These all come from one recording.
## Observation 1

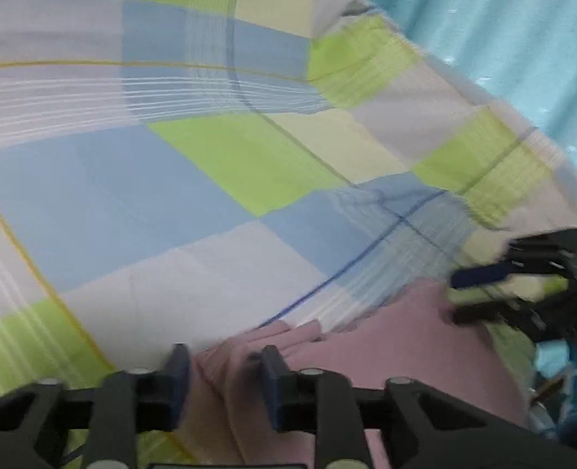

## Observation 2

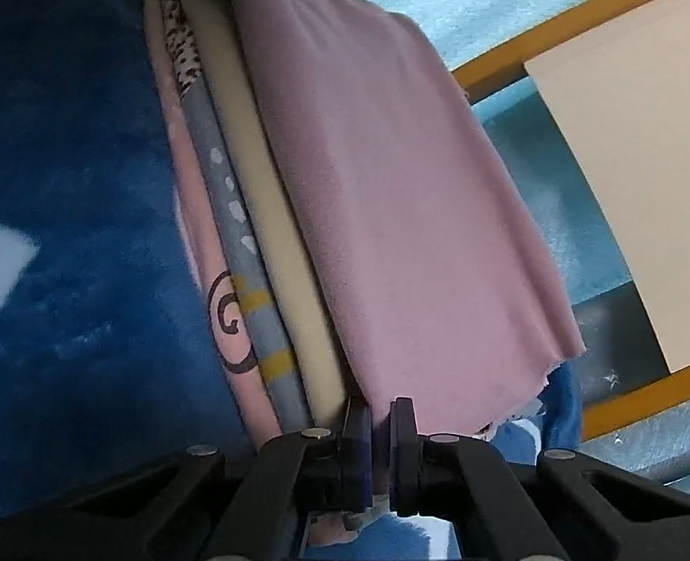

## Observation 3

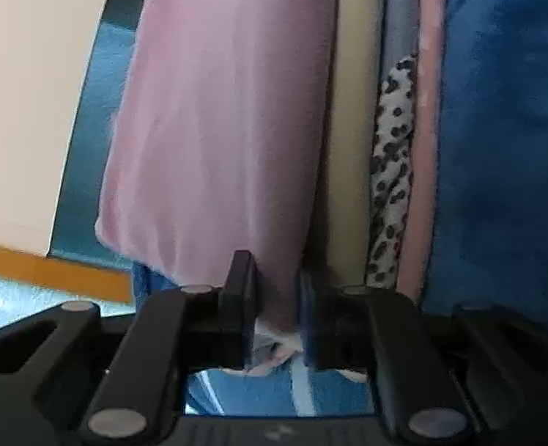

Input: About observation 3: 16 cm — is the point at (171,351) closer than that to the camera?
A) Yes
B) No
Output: A
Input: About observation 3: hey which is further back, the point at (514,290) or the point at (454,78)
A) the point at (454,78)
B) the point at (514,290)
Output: A
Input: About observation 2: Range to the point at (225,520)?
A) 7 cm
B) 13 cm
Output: A
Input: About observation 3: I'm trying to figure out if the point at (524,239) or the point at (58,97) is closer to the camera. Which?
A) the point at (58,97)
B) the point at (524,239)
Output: B
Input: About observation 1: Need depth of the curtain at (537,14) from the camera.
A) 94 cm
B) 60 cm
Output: B
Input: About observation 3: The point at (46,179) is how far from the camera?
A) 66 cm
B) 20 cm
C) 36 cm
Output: A
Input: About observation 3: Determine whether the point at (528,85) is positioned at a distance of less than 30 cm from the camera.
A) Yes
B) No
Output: A
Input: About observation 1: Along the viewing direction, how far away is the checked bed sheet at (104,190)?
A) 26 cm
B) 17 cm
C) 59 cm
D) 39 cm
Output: A
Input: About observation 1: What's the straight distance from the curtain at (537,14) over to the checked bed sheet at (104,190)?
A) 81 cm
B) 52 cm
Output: A
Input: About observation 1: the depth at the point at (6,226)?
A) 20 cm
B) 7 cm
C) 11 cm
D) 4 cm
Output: A
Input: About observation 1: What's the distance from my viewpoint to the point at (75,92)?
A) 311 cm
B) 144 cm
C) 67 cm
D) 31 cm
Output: D
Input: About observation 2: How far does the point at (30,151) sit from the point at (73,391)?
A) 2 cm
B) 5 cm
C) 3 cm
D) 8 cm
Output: D
